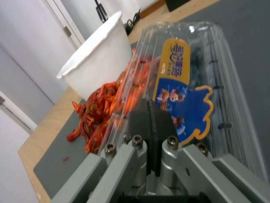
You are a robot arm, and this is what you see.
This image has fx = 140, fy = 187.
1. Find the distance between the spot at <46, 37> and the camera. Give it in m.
It's roughly 0.784 metres from the lens.
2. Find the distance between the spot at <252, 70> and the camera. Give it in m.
It's roughly 0.152 metres from the lens.
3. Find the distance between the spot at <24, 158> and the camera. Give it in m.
It's roughly 0.461 metres from the lens.
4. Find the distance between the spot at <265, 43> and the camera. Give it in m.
It's roughly 0.163 metres from the lens.
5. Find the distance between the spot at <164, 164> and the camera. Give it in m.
It's roughly 0.090 metres from the lens.
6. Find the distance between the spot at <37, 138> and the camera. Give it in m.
It's roughly 0.504 metres from the lens.
